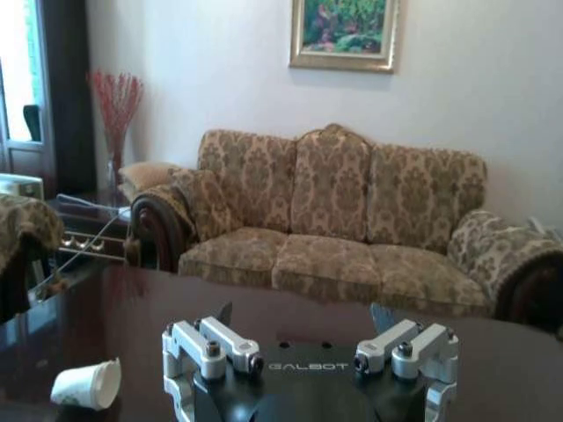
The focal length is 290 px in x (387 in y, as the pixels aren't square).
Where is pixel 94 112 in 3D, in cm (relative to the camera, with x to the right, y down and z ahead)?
(-178.7, -71.7, 266.5)

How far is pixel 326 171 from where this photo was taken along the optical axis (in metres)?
2.12

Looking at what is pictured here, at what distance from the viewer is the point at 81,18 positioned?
246.5 cm

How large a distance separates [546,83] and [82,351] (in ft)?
9.80

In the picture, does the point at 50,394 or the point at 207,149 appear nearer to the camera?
the point at 50,394

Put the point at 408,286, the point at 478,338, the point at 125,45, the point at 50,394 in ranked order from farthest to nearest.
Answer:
the point at 125,45 > the point at 408,286 > the point at 478,338 > the point at 50,394

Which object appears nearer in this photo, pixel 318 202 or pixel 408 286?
pixel 408 286

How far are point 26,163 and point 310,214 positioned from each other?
236.9 cm

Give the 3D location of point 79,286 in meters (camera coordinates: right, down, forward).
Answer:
(-0.770, 0.204, 1.062)

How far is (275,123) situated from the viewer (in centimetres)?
244.2

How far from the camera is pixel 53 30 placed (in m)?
2.24

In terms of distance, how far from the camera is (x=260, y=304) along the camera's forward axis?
1.07 meters

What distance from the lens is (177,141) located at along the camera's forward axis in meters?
2.58

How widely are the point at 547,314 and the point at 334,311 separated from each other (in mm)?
1167

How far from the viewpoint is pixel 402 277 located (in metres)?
1.52

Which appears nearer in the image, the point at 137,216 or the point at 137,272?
the point at 137,272

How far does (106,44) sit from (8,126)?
3.065 feet

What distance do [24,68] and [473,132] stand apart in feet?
11.72

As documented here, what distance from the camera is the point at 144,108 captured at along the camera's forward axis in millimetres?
2590

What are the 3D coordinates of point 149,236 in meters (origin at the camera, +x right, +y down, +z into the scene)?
(-0.811, 0.103, 1.703)

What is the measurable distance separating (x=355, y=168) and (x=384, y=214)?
0.32 meters

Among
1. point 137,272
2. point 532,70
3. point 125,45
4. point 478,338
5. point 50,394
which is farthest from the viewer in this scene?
point 125,45

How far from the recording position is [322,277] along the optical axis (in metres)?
1.50
